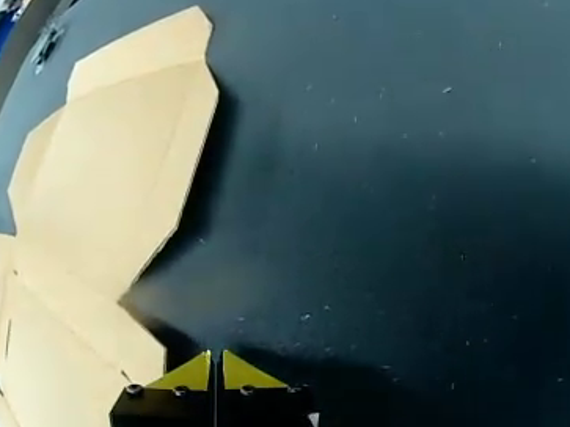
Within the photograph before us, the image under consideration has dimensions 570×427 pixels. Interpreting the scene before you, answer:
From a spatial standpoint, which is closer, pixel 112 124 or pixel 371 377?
pixel 371 377

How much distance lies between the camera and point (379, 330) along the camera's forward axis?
0.092 m

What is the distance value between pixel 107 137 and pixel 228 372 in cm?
17.6

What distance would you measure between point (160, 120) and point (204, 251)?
3.32 inches

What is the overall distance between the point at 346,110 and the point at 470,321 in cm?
8.2

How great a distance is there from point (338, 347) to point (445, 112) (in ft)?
0.276

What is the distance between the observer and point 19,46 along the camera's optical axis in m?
1.188

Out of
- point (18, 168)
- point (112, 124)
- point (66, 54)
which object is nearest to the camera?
point (112, 124)

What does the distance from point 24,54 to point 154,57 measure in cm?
184.9

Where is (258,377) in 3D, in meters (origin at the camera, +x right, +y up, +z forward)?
(-0.006, -0.044, 0.081)

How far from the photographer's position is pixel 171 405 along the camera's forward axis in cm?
6.6

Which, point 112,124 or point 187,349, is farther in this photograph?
point 112,124

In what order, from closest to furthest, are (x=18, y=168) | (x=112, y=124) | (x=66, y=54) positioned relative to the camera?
1. (x=112, y=124)
2. (x=18, y=168)
3. (x=66, y=54)

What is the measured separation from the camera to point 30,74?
17.05 inches

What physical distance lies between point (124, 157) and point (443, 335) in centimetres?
17.8

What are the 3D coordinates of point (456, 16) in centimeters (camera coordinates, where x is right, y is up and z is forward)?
(7.4, 7.9, 10.4)

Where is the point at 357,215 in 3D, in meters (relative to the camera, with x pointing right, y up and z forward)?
(0.023, -0.001, 0.106)

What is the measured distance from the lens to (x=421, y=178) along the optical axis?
9.9cm

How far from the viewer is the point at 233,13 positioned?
6.58 inches

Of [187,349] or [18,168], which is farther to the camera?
[18,168]

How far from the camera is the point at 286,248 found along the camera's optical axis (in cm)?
11.4

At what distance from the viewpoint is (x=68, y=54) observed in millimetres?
322

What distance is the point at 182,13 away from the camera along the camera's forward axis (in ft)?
0.592
